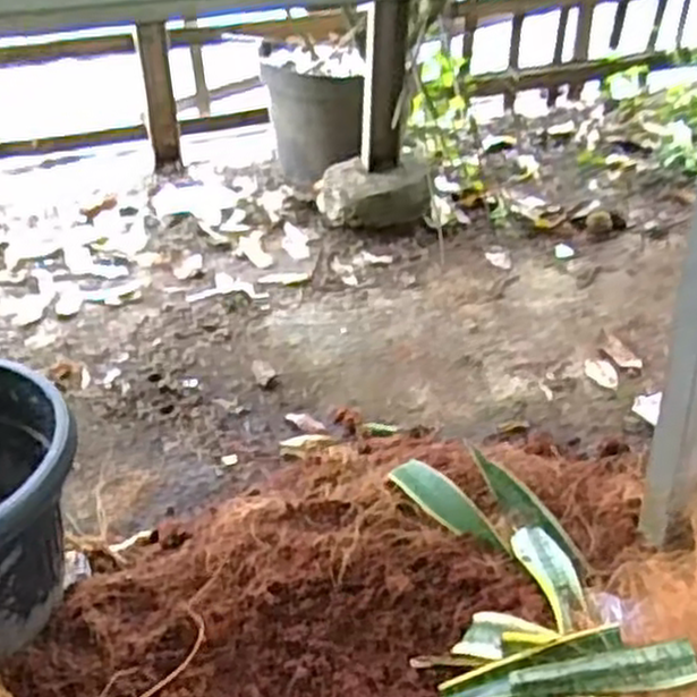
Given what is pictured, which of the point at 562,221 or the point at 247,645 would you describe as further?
the point at 562,221

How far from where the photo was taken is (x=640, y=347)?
1.427 meters

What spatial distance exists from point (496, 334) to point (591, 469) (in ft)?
1.369

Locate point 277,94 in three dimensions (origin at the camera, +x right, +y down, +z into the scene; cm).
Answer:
(-14.9, -52.6, 185.5)

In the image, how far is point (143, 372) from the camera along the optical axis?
4.494ft

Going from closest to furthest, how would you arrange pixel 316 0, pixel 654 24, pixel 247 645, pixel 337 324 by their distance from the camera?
pixel 247 645, pixel 337 324, pixel 316 0, pixel 654 24

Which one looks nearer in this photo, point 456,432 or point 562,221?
point 456,432

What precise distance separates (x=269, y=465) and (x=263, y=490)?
0.058 metres

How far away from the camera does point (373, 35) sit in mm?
1608

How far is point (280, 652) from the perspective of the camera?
90.9 cm

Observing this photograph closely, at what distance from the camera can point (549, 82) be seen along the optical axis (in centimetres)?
230.9

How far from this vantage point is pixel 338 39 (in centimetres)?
191.6

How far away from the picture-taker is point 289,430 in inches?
48.79

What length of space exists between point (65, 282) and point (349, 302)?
0.527 meters

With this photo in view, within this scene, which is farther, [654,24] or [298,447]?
[654,24]

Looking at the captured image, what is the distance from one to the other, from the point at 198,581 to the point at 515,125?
1609 mm

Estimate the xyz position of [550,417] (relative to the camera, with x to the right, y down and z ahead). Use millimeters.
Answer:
(289, 100, 1264)

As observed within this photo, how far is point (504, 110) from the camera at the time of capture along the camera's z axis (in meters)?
2.275

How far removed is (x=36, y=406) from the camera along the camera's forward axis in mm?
949

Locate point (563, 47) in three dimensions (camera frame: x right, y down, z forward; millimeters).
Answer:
(546, -763, 2280)

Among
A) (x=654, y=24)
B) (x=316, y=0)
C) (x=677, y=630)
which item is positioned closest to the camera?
(x=677, y=630)

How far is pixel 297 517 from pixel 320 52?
1.234 meters

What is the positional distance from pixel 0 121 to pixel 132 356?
0.753 metres
